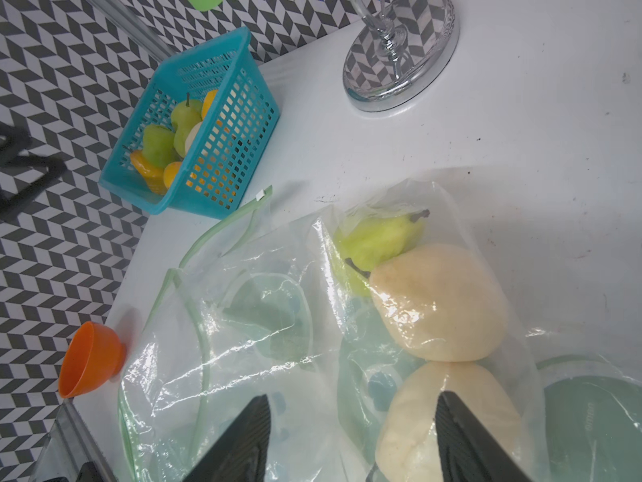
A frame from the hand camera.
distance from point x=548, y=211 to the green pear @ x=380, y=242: 13.0 cm
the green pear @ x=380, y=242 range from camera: 18.6 cm
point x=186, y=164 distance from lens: 33.5 cm
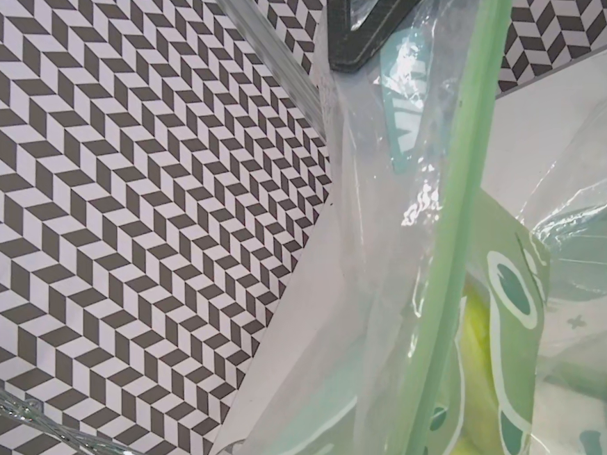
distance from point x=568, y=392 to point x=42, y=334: 50.3 cm
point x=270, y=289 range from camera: 72.0 cm
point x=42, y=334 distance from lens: 50.3 cm
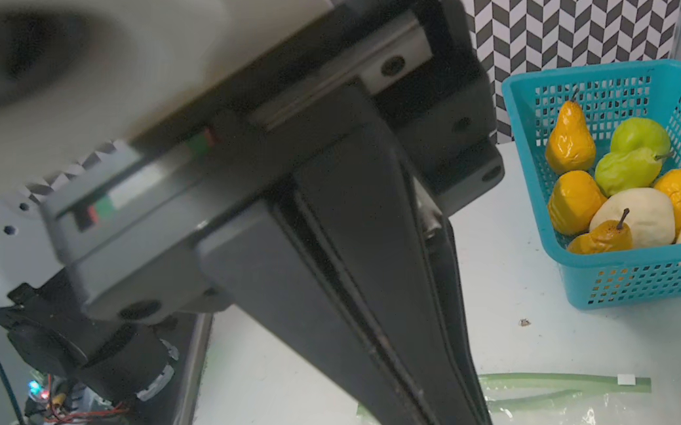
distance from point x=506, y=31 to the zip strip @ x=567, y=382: 47.6 cm
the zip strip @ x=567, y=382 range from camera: 35.4 cm
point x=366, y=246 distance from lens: 9.7 cm
